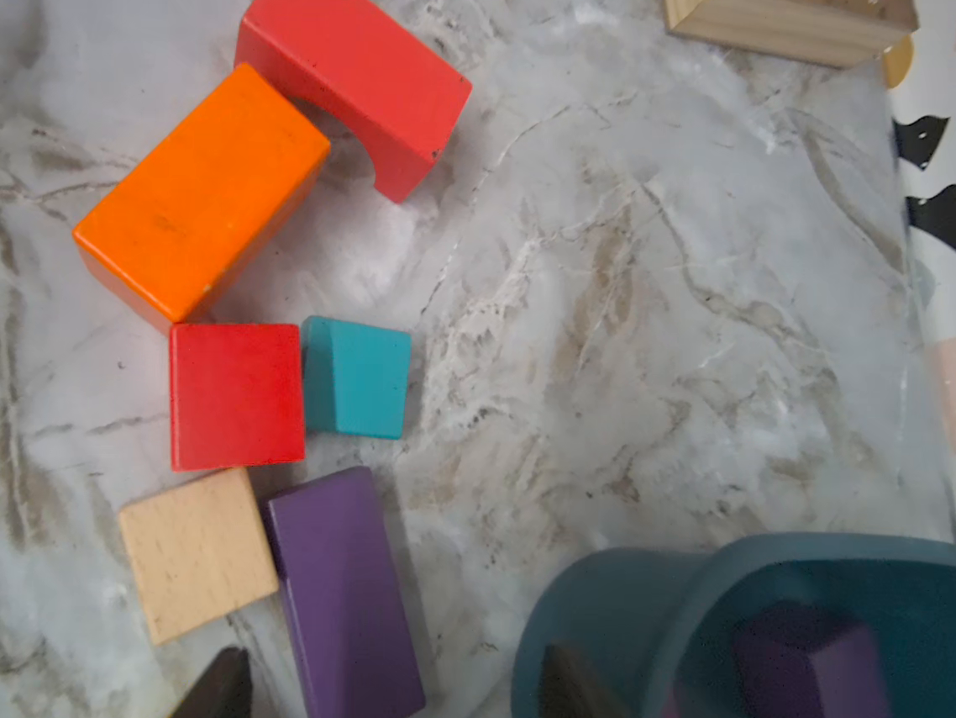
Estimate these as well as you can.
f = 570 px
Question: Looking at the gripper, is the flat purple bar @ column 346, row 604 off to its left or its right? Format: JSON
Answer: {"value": "left"}

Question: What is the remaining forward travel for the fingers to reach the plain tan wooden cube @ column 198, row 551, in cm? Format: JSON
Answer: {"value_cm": 3.4}

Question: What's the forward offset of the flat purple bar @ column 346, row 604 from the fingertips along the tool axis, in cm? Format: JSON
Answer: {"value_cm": 4.1}

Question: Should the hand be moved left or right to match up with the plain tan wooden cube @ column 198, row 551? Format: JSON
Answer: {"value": "left"}

